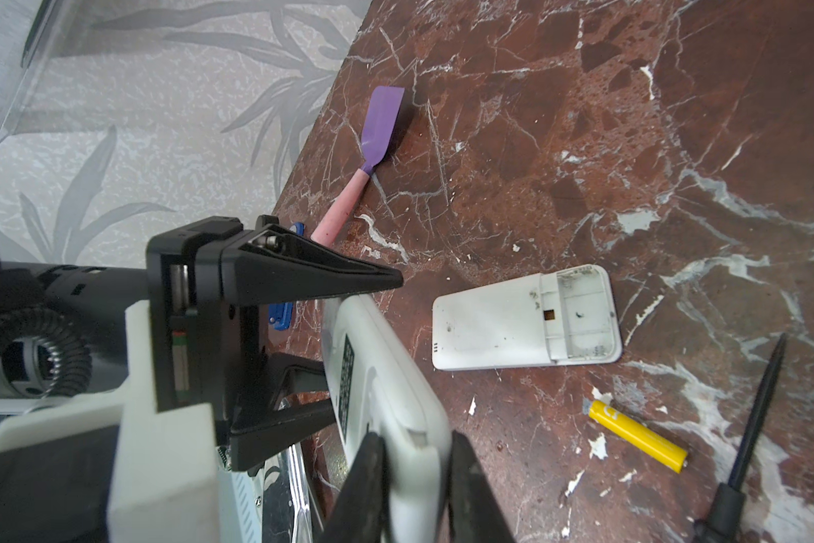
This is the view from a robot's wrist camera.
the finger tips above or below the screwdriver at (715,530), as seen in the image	Above
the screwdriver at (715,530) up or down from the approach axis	Down
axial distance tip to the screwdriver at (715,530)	0.016 metres
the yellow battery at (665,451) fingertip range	0.145 metres
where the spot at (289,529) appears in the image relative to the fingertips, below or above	Below
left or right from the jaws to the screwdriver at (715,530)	Right
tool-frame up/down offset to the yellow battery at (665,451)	Down: 0.065 metres
